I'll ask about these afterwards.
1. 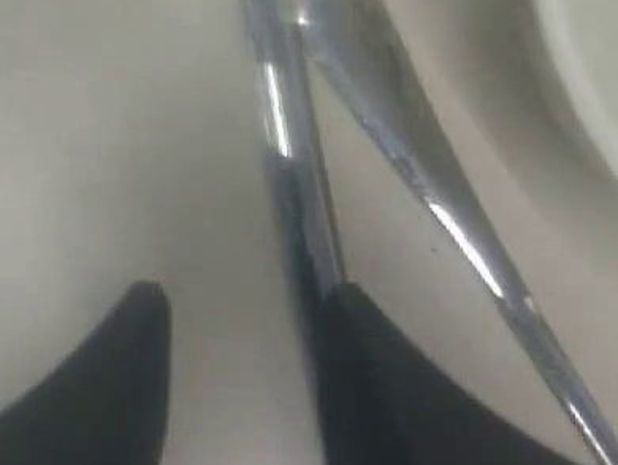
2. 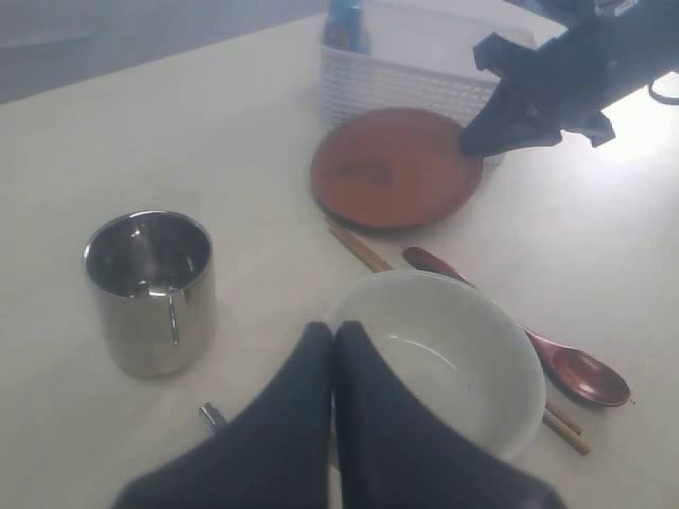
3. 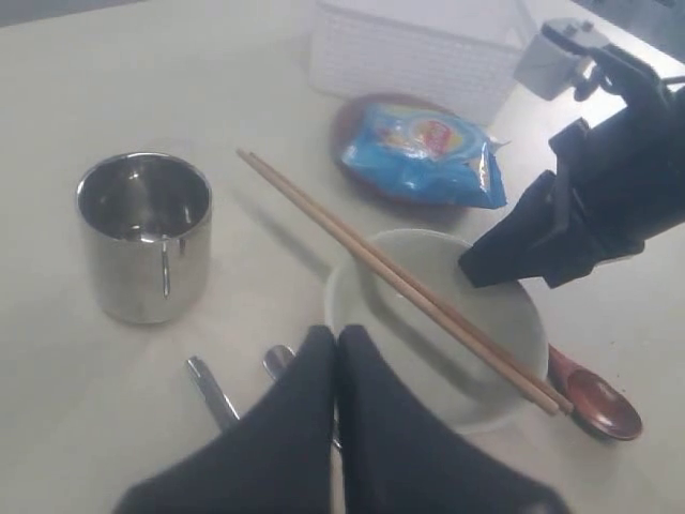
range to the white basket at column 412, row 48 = 50.7 centimetres.
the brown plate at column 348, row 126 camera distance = 47.1 centimetres.
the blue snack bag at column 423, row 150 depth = 42.9 centimetres.
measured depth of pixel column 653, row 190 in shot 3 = 26.5 centimetres.
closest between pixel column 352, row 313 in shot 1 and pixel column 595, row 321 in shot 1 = Pixel column 352, row 313 in shot 1.
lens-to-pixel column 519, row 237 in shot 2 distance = 46.4 centimetres.
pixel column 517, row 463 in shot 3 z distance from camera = 32.7 centimetres.
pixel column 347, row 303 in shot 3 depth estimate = 35.0 centimetres.
